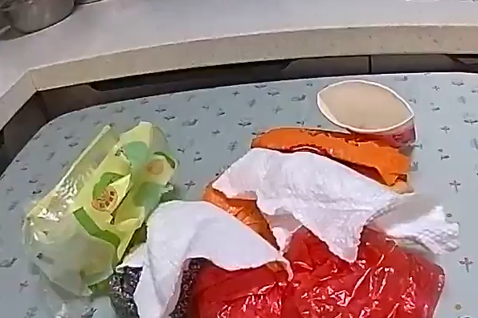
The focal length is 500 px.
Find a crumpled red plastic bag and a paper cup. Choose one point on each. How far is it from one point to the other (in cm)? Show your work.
Crumpled red plastic bag: at (334, 304), depth ~ 27.8 cm
Paper cup: at (365, 112), depth ~ 42.7 cm
Gap in the image plane ~ 15.0 cm
Depth gap = 42.7 - 27.8 = 14.9 cm
Distance = sqrt(gap in the image plane**2 + depth gap**2) = sqrt(15.0**2 + 14.9**2) = 21.1 cm
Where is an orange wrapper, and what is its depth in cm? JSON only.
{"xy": [342, 146], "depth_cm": 41.4}
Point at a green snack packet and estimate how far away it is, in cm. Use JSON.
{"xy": [100, 206], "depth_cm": 33.6}
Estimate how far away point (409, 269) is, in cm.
29.0
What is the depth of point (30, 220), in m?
0.348
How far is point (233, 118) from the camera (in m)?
0.580
